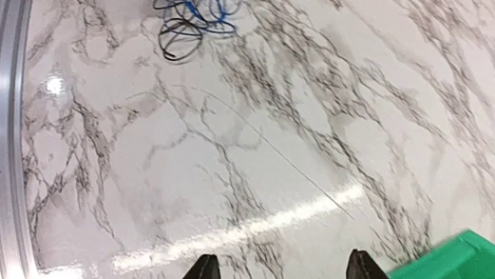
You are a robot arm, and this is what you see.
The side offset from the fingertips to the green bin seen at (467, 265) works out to 17.2 centimetres right.
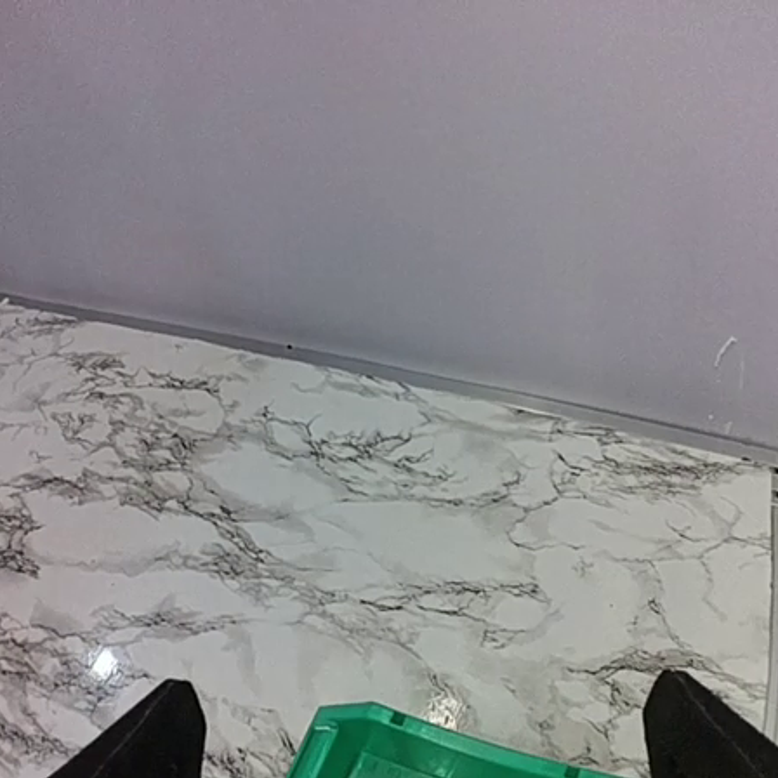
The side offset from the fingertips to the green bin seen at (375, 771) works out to 2.7 centimetres left.
